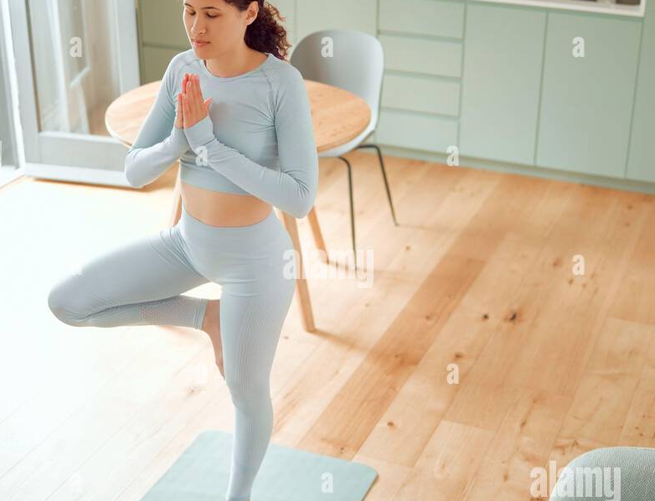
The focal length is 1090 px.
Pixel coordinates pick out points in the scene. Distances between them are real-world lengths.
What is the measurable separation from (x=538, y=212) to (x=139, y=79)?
6.51 ft

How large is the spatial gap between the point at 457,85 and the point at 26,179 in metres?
2.16

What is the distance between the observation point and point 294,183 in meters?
2.51

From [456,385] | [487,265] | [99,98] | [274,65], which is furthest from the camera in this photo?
[99,98]

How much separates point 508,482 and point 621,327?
3.68 ft

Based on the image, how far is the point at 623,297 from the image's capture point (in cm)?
428

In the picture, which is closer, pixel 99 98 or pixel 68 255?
pixel 68 255

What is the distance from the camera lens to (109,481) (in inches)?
124

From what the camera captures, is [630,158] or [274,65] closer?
[274,65]

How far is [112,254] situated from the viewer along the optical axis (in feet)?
8.92

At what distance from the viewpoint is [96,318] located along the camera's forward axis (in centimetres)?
273

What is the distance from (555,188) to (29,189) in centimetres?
253

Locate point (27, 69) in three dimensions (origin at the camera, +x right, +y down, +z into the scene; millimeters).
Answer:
(-1416, -849, 5191)

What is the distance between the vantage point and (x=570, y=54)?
16.7ft

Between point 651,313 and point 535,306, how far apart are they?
44 cm

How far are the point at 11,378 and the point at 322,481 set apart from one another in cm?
120

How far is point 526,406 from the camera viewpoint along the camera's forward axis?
3550mm

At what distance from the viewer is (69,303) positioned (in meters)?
2.68

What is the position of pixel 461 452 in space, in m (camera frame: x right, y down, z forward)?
(0.41, 0.62, 3.31)

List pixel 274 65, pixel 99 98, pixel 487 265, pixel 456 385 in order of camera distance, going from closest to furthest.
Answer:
pixel 274 65 → pixel 456 385 → pixel 487 265 → pixel 99 98

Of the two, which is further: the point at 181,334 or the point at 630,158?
the point at 630,158

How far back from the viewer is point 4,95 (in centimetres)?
540

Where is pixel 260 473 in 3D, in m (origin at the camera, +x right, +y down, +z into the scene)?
(-0.20, 0.66, 3.20)
